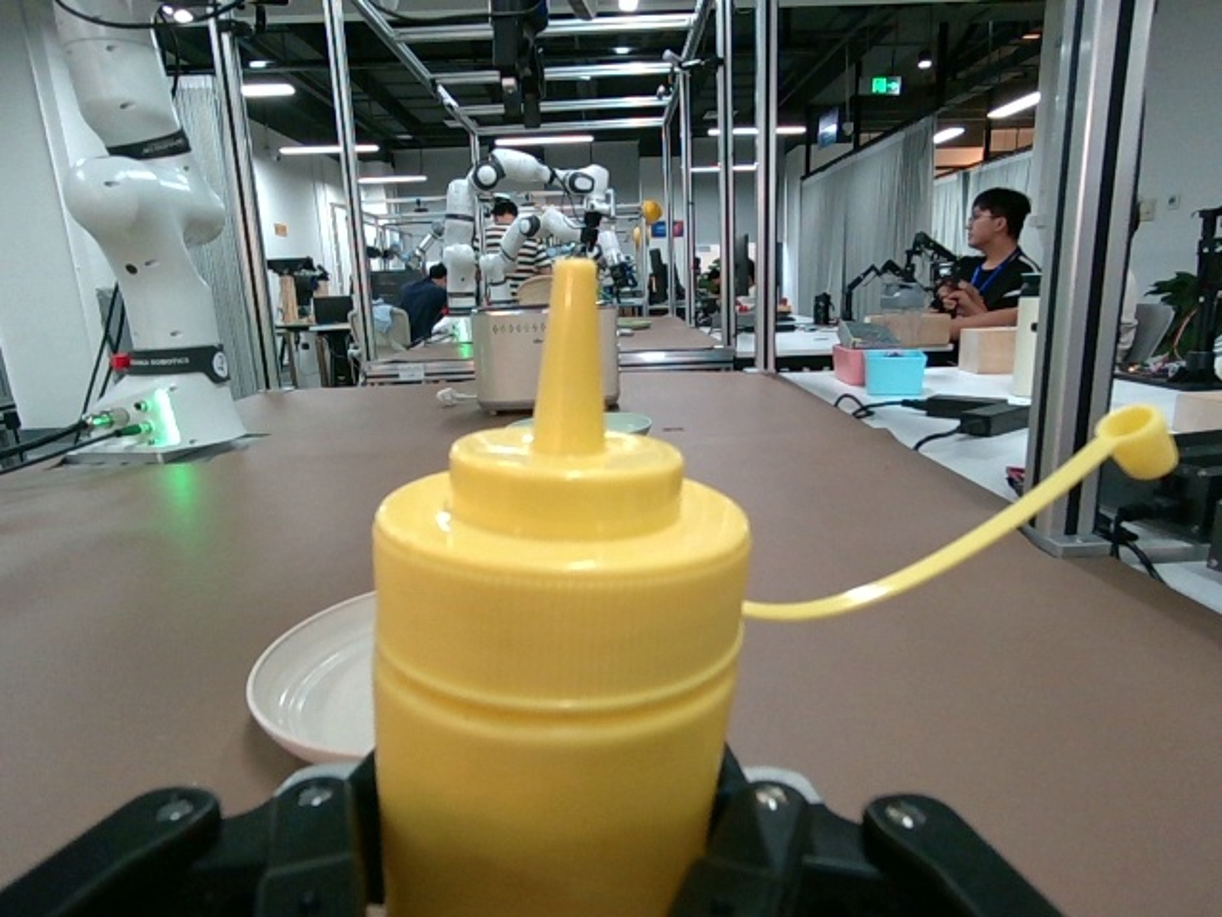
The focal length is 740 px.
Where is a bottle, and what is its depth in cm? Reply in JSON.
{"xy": [562, 581], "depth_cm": 8.8}
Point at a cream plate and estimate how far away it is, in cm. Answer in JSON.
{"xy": [312, 679], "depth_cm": 39.5}
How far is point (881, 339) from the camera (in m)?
1.523
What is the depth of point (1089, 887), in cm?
25.4
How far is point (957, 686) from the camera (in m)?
0.380
